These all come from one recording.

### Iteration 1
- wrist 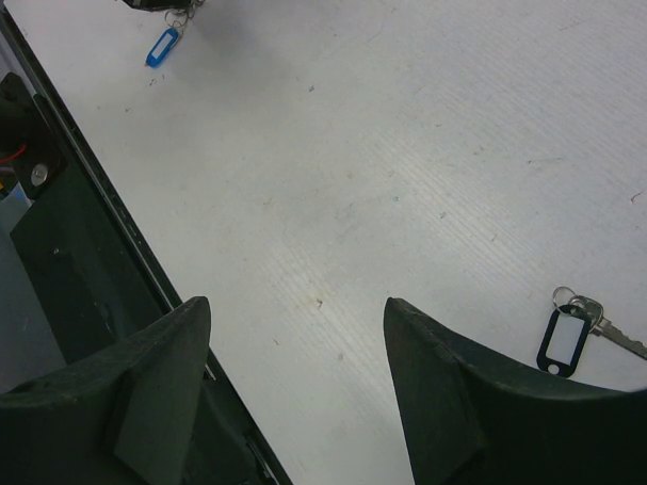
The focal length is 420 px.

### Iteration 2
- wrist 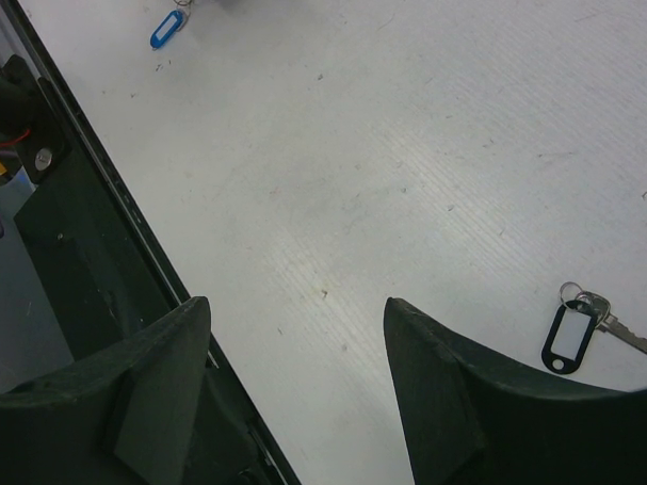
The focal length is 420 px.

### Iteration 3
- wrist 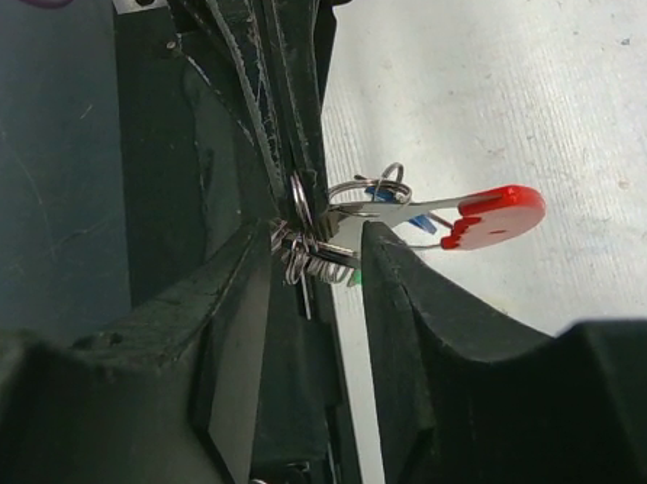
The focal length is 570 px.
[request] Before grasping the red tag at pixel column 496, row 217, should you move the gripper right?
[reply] yes
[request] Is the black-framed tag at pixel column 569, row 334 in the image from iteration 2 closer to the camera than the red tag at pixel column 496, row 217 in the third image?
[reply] no
